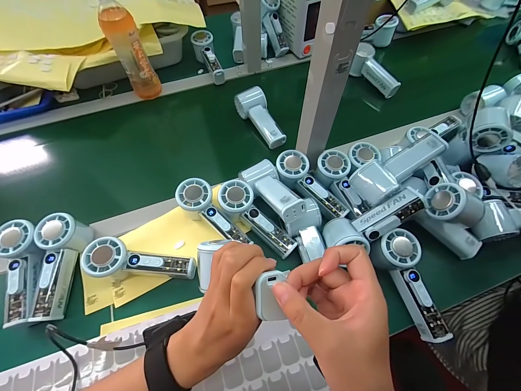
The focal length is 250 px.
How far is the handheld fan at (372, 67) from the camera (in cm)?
60.3
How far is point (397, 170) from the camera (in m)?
0.377
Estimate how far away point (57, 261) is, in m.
0.359
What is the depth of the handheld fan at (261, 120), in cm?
53.9
